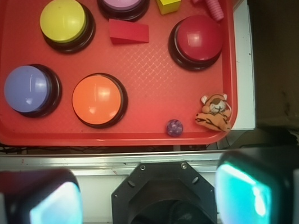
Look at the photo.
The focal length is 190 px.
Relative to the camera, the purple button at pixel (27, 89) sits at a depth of 10.6 in.
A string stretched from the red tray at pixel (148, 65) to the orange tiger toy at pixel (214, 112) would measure 5.1 in.
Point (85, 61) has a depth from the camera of 12.1 in.
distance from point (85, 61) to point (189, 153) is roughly 8.8 in
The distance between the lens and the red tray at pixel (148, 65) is 12.2 in.
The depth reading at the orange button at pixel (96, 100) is 10.7 in.
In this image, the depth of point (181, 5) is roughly 12.4 in.
